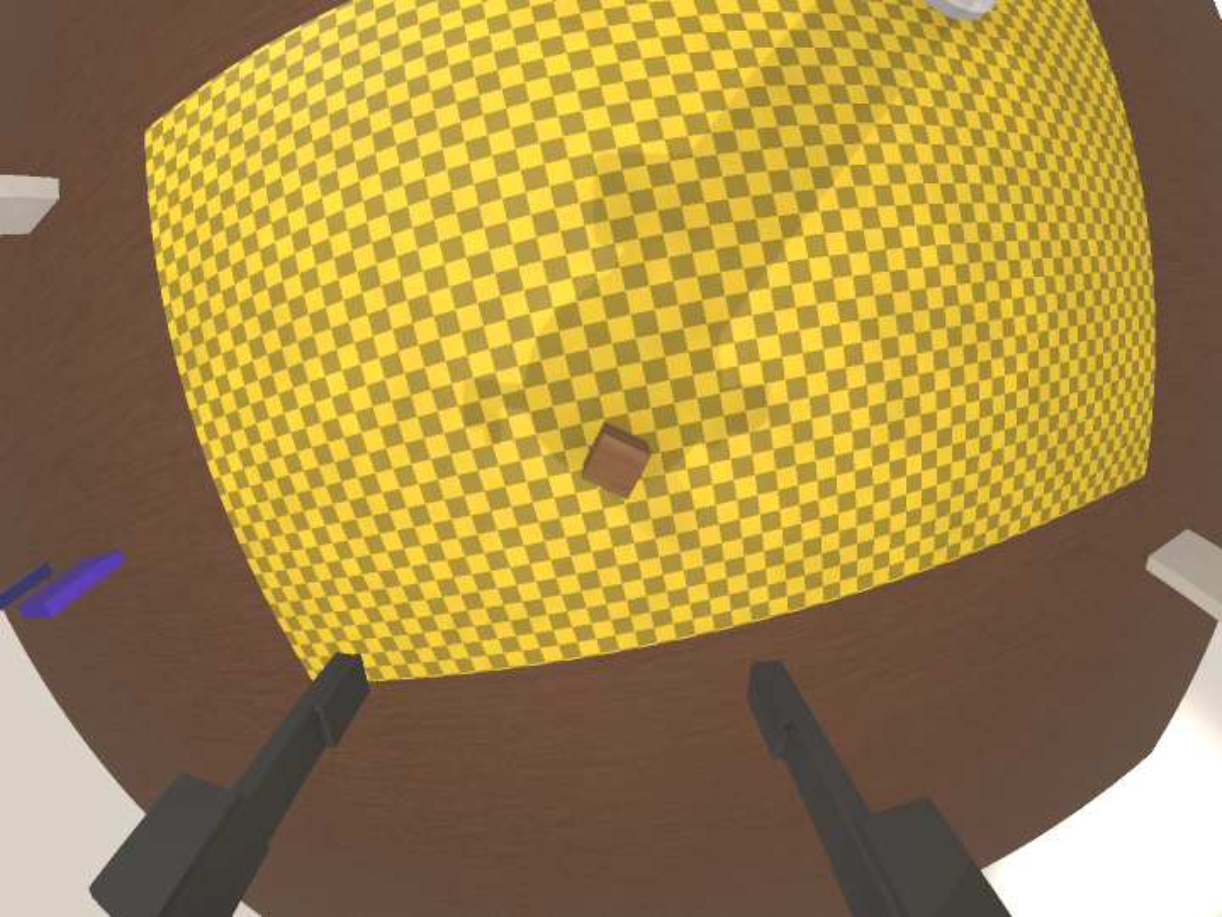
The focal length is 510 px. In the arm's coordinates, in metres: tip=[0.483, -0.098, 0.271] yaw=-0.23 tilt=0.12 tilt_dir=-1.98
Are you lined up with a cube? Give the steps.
Cube: pixel (616, 461)
Spot straight below the gripper: (581, 457)
Offset right in the image ≈ 0.021 m
Offset up in the image ≈ 0.007 m
Image right, in the arm's axes = (cos(yaw), sin(yaw)) = (cos(-0.23), sin(-0.23)) = (0.974, -0.228)
Image up, in the arm's axes = (-sin(yaw), cos(yaw)) = (0.228, 0.974)
Move = offset right * image right + offset up * image up = 0.021 * (0.974, -0.228) + 0.007 * (0.228, 0.974) = (0.022, 0.002) m
New position = tip + move = (0.483, -0.098) + (0.022, 0.002) = (0.505, -0.096) m
Length of the move = sqrt(0.022^2 + 0.002^2) = 0.022 m
Lined up (within 0.02 m)? 0.022 >= 0.02, so no
